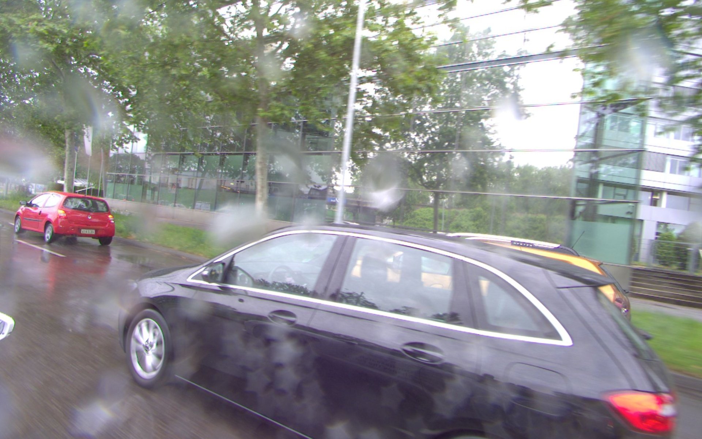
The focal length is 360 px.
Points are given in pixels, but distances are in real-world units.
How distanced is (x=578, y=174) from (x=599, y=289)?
51.7 ft

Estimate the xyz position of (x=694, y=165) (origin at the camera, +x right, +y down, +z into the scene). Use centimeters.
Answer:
(863, -156, 910)

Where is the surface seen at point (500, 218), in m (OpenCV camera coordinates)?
(6.87, -0.49, 16.74)

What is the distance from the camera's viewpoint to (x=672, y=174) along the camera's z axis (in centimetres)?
3960

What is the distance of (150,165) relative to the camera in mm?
41540

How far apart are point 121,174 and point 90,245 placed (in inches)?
1142

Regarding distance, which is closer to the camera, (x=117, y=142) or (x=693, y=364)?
(x=693, y=364)

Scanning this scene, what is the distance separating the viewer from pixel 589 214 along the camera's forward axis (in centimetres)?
1492

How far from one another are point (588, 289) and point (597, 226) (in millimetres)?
15776

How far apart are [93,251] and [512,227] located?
1601 cm

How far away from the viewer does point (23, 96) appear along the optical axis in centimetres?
2193

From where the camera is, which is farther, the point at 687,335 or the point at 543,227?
the point at 543,227

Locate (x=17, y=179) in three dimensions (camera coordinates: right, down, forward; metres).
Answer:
(-24.38, -3.50, 26.22)

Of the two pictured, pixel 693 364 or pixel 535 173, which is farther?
pixel 535 173

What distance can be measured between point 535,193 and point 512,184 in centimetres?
105

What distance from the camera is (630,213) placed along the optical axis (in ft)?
46.5

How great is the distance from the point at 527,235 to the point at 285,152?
1978cm

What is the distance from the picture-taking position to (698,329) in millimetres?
7949

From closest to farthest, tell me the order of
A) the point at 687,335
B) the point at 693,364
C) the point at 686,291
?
the point at 693,364 → the point at 687,335 → the point at 686,291

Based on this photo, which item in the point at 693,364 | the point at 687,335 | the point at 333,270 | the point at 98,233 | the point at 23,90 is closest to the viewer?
the point at 333,270

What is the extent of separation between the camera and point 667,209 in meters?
33.2

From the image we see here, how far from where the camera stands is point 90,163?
56241 millimetres

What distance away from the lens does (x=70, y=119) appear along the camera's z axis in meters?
16.7
